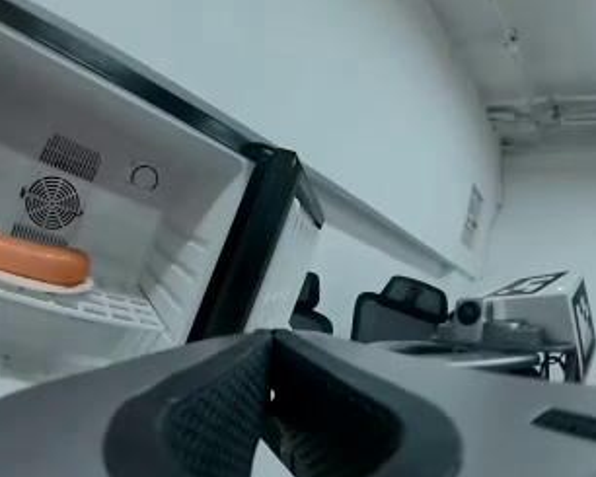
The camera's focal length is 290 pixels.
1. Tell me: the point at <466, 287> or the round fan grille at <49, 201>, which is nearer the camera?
the round fan grille at <49, 201>
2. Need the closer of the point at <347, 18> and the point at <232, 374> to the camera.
the point at <232, 374>
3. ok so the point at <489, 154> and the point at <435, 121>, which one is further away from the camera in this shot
the point at <489, 154>
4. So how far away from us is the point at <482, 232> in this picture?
approx. 8.4 feet
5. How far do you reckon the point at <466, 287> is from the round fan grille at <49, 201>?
approx. 9.9 feet
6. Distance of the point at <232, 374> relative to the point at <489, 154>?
approx. 10.4 feet
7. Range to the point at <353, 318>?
approx. 4.8 feet
